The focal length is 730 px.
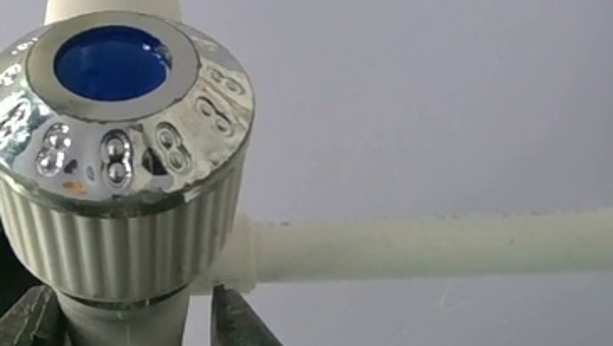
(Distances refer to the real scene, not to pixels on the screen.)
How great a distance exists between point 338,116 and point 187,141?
1.815ft

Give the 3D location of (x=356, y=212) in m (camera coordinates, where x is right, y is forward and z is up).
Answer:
(0.039, 0.615, -0.033)

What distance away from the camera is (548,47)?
66.6cm

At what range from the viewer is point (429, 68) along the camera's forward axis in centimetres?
65.9

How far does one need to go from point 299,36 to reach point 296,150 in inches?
4.28

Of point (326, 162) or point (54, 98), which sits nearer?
point (54, 98)

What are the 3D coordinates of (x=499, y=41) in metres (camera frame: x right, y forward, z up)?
(0.160, 0.668, 0.111)

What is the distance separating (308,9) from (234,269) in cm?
42.6

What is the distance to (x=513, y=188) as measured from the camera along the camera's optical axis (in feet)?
2.05

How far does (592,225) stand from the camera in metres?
0.30

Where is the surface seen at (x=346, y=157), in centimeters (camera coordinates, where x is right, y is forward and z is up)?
(3.1, 63.2, 1.3)

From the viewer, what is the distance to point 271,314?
0.58 meters

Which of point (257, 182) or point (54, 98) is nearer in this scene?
point (54, 98)

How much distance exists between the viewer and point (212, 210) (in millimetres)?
100

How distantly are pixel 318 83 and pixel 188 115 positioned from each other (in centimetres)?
56.3

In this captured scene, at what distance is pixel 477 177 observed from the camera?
24.70 inches

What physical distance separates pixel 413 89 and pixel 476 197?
0.346 feet

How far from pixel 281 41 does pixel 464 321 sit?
0.28 m

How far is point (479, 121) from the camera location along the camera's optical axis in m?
0.64

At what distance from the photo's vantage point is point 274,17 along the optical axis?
2.215 feet
